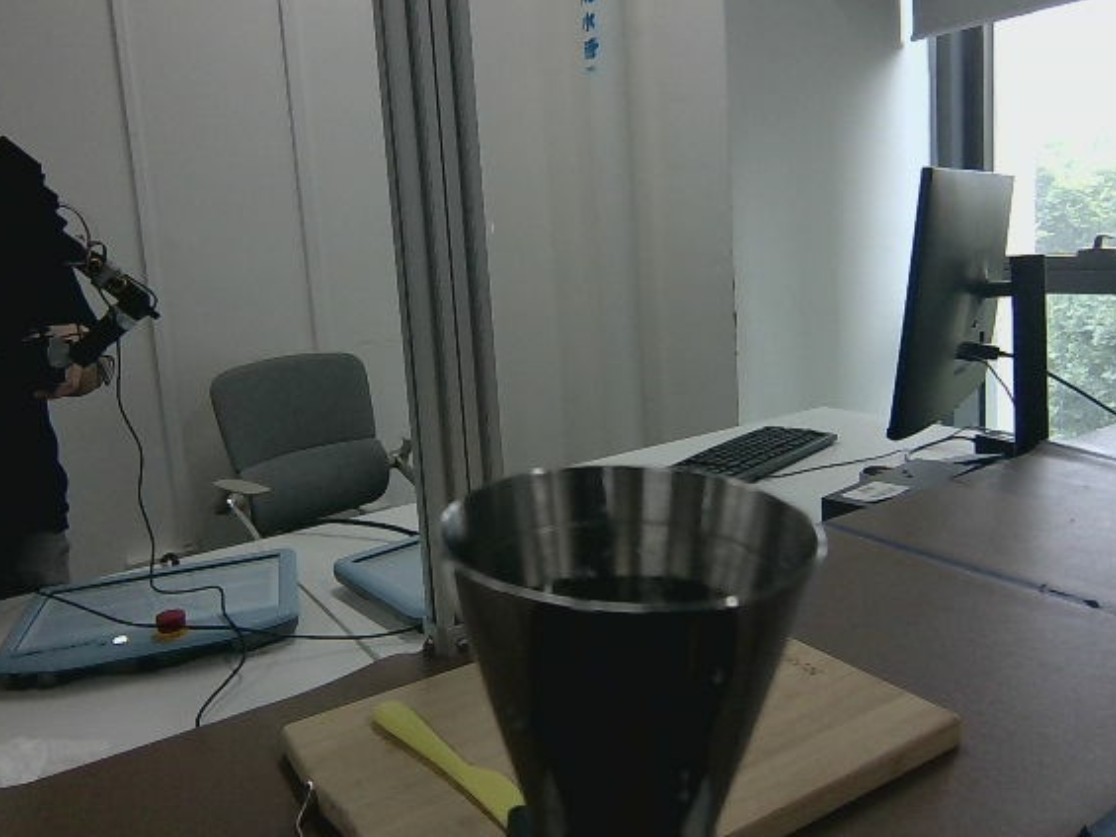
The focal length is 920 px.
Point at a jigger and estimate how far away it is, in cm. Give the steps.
Location: (603, 699)
Edges: (475, 651), (781, 651)
Size in pixels = 781 - 475 = 306 px
Physical size ~ 3.6 cm
Depth = focal length * physical size / size in pixels = 920 * 3.6 / 306 = 10.8 cm
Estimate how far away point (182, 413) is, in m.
2.397
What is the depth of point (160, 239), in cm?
233.2
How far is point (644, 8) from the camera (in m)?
2.561
